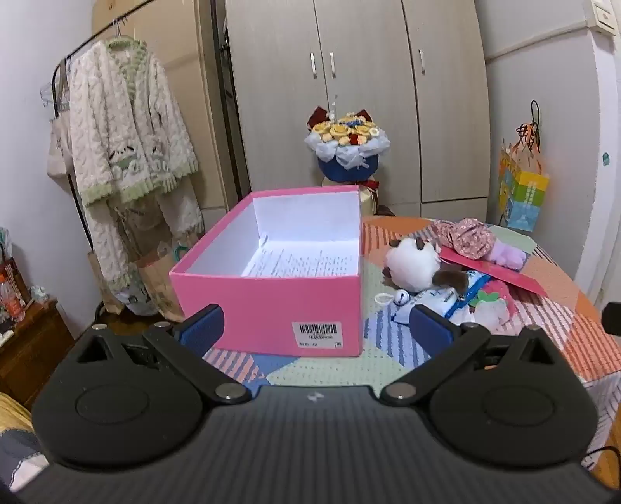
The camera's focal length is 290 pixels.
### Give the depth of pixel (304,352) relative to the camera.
That's 30.3 cm.

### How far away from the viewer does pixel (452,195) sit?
Its depth is about 115.6 cm.

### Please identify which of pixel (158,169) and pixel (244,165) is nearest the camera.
Pixel (158,169) is closer.

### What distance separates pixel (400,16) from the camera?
It's roughly 85.3 cm from the lens.

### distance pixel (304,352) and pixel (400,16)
They're about 119.7 cm apart.

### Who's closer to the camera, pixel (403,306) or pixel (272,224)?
Pixel (403,306) is nearer the lens.

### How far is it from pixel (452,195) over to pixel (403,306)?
Just about 98.1 cm.

